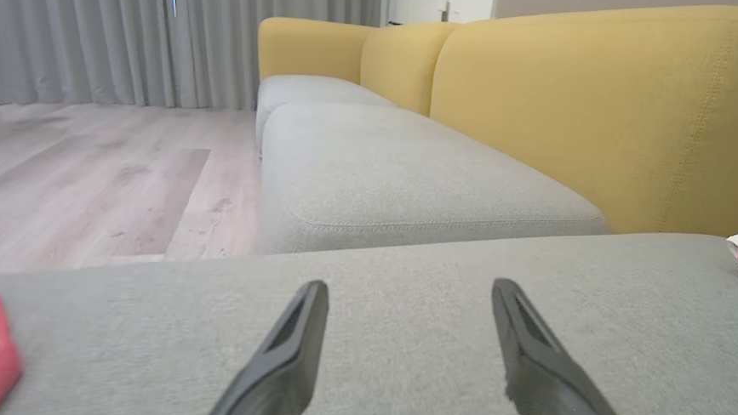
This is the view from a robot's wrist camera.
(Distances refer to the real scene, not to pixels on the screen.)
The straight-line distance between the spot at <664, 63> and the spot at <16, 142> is 262.2 cm.
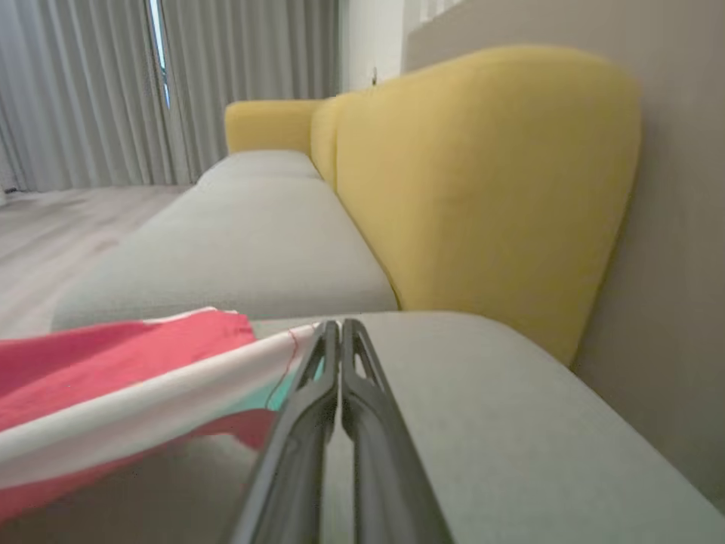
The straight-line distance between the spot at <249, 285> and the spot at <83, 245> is 173.8 cm.
